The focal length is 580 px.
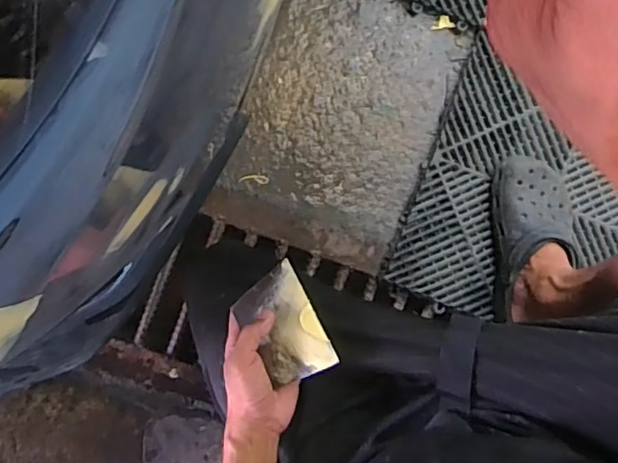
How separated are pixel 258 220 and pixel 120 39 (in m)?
0.660

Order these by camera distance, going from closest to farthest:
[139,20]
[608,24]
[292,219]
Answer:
[608,24], [139,20], [292,219]

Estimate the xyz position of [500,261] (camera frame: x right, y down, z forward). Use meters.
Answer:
(0.284, 0.045, 0.866)

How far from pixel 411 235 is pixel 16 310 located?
2.235ft

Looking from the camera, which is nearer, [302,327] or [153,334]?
[302,327]

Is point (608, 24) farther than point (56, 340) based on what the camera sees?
No

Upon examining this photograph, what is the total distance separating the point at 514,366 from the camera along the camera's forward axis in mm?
533

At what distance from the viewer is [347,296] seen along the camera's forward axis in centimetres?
62.3

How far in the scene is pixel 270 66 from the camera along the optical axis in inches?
33.04

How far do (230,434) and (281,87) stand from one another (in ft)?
1.611

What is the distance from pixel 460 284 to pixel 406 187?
0.555ft

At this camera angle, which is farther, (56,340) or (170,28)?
(56,340)

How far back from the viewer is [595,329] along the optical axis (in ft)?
1.632

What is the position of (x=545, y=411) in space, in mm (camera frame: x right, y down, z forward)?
(213, 161, 523)

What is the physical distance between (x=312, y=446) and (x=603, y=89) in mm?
560

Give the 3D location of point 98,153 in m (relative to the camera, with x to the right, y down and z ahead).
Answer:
(-0.080, -0.030, 0.220)

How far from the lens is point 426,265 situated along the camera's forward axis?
876 mm

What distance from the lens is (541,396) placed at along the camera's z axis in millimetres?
522

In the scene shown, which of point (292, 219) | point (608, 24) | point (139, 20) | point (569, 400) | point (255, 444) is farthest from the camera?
point (292, 219)

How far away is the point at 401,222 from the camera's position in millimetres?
875

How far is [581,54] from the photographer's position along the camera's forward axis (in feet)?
0.463

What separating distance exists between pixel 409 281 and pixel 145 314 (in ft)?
1.311

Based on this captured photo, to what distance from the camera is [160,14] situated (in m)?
0.197
